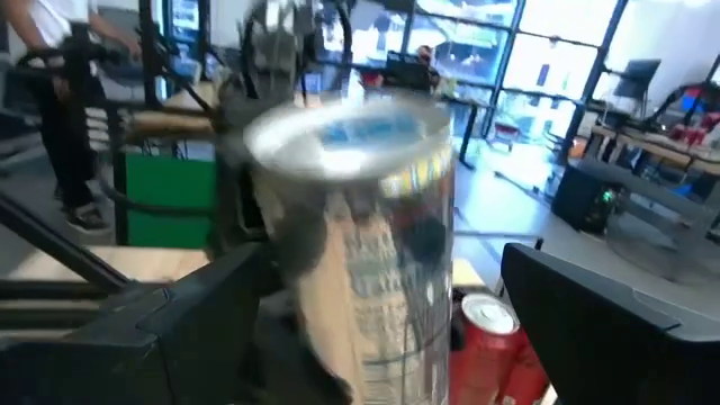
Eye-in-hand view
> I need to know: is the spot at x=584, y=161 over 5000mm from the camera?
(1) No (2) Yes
1
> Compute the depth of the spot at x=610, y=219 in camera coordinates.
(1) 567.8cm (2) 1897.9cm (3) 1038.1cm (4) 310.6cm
4
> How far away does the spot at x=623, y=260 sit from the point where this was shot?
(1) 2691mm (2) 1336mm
1
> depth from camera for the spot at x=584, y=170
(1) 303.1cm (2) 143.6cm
1
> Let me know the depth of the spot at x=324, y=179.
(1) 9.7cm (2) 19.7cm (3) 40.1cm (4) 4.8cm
1
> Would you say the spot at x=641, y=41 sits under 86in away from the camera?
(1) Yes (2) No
2
